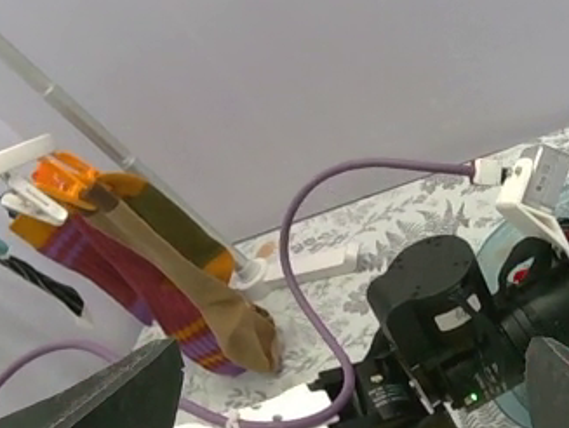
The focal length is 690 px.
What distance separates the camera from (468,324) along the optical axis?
0.389 meters

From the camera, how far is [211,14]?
85.7 cm

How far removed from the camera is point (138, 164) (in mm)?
849

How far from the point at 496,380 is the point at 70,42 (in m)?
0.763

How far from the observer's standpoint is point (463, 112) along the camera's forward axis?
84.3cm

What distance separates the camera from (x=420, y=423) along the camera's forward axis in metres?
0.412

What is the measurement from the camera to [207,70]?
92.0cm

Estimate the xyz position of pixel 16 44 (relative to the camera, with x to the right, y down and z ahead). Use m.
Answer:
(-0.359, -0.227, 0.984)

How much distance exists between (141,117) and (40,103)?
15.4cm

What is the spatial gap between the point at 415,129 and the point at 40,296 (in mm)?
599

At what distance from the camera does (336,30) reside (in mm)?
818

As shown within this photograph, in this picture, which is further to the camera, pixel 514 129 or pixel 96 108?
pixel 96 108

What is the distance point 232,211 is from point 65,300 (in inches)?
12.11

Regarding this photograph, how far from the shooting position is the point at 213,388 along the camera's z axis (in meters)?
0.878

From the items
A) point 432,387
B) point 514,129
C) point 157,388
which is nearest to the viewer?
point 157,388

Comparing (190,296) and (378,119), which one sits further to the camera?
(378,119)

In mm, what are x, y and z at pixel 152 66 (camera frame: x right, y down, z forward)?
(-172, -192, 943)

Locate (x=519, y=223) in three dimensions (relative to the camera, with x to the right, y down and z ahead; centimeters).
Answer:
(14.8, 0.6, 42.0)

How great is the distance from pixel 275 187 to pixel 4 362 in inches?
17.85

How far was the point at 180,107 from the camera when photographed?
0.980 meters

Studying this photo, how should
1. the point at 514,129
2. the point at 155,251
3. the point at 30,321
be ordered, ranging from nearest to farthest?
the point at 155,251, the point at 514,129, the point at 30,321

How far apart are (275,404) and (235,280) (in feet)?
1.731

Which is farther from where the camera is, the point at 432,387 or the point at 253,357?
the point at 253,357
